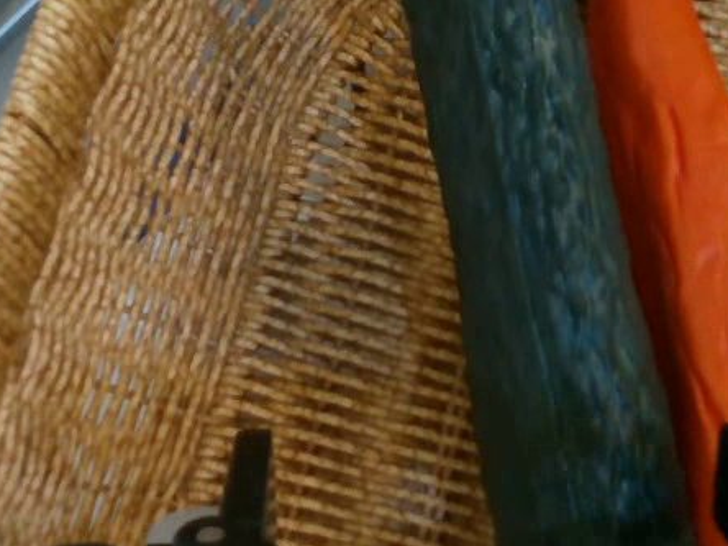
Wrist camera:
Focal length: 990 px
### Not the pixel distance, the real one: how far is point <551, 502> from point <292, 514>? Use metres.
0.072 metres.

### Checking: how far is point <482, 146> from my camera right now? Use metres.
0.208 metres.

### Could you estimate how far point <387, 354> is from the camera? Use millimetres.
255 millimetres.

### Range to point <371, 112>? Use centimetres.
27.4 centimetres.

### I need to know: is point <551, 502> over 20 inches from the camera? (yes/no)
No.

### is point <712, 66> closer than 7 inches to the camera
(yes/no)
No.

